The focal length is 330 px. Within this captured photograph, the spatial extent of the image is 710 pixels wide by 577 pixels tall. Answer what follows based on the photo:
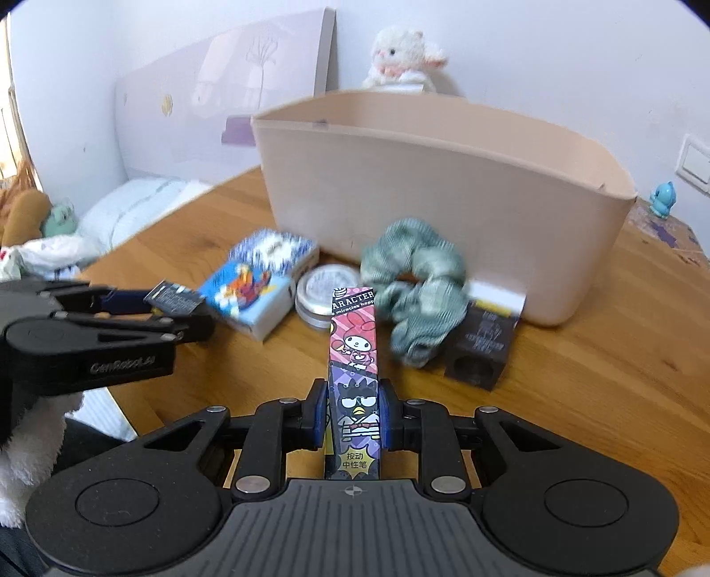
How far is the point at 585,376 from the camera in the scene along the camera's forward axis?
0.623 feet

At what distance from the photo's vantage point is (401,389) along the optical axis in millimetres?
192

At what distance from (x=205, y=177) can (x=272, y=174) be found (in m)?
0.971

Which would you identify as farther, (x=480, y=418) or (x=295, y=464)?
(x=295, y=464)

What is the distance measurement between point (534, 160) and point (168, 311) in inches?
14.46

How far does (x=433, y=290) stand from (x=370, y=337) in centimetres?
5.4

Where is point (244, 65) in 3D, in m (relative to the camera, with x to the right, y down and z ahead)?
(-0.309, -0.688, 0.690)

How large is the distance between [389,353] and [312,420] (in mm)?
123

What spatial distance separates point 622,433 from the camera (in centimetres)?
15.5

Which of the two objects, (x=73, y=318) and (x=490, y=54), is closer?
(x=73, y=318)

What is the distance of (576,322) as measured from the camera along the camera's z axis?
22.5cm

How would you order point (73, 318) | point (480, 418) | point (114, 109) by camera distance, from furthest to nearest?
point (114, 109), point (73, 318), point (480, 418)

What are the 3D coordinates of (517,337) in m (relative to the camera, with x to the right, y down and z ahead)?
(0.116, 0.018, 0.217)

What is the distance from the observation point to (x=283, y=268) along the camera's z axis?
243mm

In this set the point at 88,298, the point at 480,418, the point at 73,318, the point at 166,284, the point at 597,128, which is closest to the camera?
the point at 480,418

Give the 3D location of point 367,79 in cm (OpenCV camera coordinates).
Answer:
(2.3, -45.8, 53.2)

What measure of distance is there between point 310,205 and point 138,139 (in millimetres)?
1550

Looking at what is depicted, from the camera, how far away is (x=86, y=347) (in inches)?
3.91

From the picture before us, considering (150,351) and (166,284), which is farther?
(166,284)

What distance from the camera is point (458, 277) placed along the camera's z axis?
0.185 metres

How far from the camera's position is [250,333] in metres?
0.215

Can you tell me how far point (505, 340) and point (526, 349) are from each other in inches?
1.84

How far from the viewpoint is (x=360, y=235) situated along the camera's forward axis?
9.41 inches
